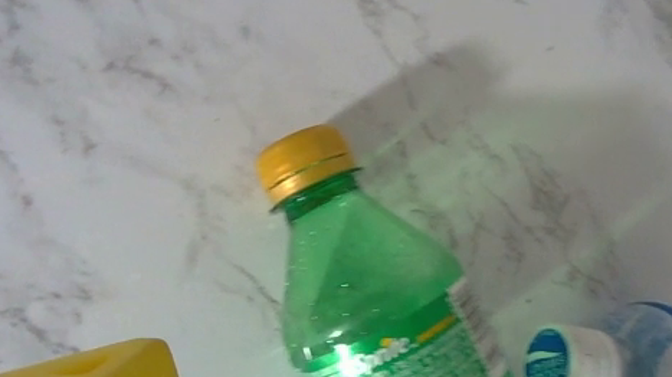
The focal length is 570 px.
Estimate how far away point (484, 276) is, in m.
0.23
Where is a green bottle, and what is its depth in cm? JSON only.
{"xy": [396, 357], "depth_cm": 15.1}
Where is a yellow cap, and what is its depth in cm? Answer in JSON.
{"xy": [312, 154], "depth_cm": 17.0}
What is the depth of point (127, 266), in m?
0.17
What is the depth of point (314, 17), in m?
0.21
